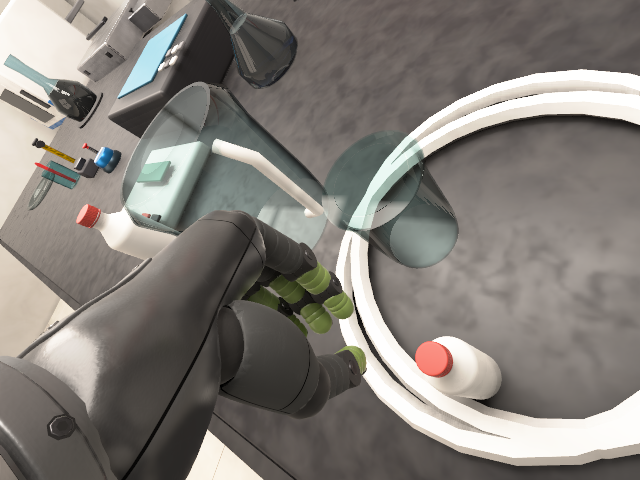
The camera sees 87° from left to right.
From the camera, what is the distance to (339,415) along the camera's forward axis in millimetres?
400

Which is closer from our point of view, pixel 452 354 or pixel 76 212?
pixel 452 354

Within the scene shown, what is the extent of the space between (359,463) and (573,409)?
0.214 meters

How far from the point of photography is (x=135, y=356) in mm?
70

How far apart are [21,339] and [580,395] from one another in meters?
4.965

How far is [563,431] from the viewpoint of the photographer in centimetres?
26.2

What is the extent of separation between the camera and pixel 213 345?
85 millimetres

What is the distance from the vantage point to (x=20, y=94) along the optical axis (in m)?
2.732

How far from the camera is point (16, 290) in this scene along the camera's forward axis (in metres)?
3.614

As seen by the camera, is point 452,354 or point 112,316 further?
point 452,354

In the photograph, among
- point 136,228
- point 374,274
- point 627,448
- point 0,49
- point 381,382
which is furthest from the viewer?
point 0,49

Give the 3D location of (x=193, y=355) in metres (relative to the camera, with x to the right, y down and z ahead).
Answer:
(-0.029, 0.027, 0.078)

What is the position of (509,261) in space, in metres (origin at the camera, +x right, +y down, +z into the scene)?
(0.199, 0.023, 0.354)

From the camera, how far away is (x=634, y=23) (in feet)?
1.218

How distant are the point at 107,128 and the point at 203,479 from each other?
1.829 meters

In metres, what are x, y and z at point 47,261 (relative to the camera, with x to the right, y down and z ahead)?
(-1.171, 0.092, 1.445)

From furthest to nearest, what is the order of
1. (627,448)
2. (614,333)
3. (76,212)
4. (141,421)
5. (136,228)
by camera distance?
(76,212), (136,228), (614,333), (627,448), (141,421)

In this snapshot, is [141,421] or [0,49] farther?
[0,49]

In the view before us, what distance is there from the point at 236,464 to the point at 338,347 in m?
1.494

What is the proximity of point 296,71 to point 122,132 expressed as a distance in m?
1.129

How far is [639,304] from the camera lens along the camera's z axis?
0.923 ft

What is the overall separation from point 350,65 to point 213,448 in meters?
1.813

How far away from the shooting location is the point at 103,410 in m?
0.062
